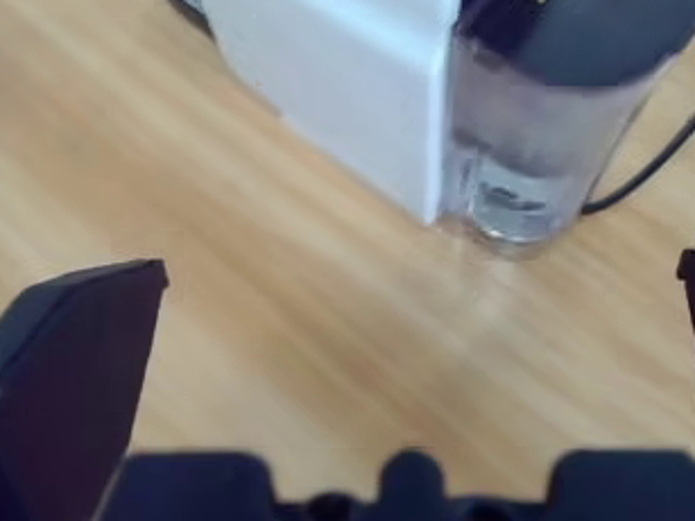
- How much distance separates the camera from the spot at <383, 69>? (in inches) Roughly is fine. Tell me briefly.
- The z-distance from the camera to the spot at <383, 69> is 12 inches.
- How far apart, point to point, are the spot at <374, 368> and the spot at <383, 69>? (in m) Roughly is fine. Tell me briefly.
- The distance of the spot at <374, 368> from the spot at <383, 69> is about 0.16 metres.
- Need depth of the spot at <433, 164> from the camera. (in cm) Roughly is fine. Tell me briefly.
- From the lens, the spot at <433, 164> is about 34 centimetres away.
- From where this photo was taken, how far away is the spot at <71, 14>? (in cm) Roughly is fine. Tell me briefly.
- The camera is separated from the spot at <71, 14> by 49 centimetres.
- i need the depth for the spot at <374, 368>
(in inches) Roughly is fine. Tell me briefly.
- The spot at <374, 368> lies at roughly 15 inches from the camera.
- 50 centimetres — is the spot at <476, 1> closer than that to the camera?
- Yes.
